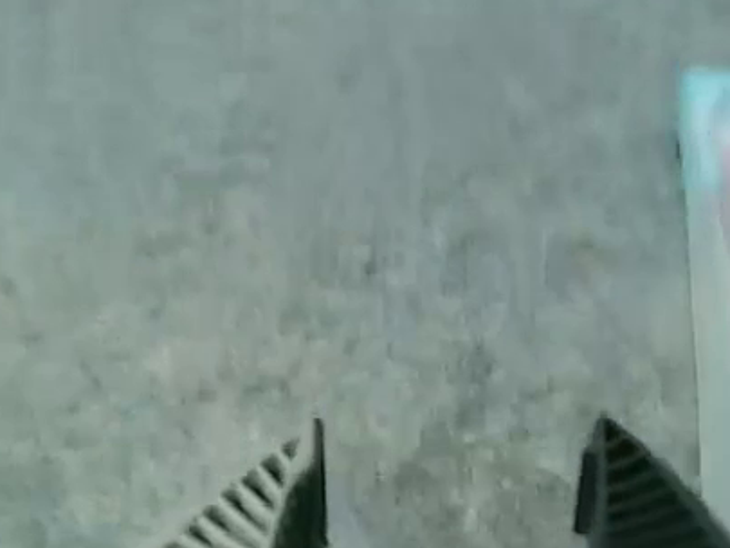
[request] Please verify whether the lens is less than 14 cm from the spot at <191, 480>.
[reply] No
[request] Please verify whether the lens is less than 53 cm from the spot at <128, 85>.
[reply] Yes
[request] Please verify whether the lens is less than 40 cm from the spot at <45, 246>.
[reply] Yes
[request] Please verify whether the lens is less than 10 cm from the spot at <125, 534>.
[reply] No
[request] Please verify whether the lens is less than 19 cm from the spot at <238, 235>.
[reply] No
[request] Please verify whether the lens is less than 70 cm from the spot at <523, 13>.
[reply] Yes
